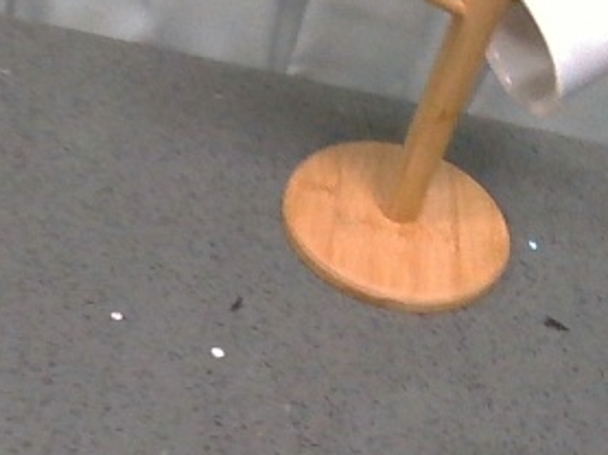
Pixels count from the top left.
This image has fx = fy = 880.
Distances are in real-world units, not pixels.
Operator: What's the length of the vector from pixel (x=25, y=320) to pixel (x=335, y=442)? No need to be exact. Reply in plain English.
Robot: My estimate is 0.16 metres.
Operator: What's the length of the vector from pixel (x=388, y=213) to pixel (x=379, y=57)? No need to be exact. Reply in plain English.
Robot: My estimate is 0.15 metres.
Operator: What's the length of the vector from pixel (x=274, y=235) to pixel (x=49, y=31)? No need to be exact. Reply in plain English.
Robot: My estimate is 0.23 metres.
